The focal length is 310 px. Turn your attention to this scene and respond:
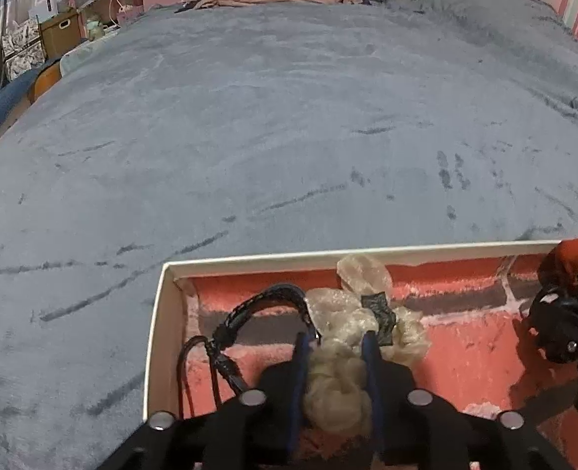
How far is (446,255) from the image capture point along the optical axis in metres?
0.155

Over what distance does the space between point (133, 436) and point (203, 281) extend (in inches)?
4.03

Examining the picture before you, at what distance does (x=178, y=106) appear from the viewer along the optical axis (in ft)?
1.111

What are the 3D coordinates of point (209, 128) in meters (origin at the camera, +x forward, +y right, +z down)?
(0.297, -0.084, -0.110)

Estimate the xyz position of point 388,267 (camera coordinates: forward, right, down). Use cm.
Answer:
(16.0, 5.4, 1.8)

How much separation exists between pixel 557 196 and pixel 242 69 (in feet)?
1.457

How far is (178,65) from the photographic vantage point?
45.1 centimetres

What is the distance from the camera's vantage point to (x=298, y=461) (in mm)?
112

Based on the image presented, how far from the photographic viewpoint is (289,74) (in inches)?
15.04

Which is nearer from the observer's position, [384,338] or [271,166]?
[384,338]

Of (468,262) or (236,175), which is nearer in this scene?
(468,262)

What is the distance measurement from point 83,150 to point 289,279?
0.314m

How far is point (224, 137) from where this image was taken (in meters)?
0.283

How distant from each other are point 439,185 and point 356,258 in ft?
0.433

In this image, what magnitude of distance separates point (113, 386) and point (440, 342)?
188mm

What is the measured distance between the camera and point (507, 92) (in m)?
0.408

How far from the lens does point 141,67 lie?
1.545 ft

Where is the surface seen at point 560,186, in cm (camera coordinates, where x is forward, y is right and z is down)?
(24.3, 30.3, -6.4)

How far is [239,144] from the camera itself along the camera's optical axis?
27.4 cm

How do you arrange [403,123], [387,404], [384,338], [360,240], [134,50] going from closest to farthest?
[387,404] → [384,338] → [360,240] → [403,123] → [134,50]

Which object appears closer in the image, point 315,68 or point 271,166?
point 271,166

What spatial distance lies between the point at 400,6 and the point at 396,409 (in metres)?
1.451

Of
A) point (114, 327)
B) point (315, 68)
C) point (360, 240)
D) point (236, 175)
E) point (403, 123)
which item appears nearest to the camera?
point (114, 327)
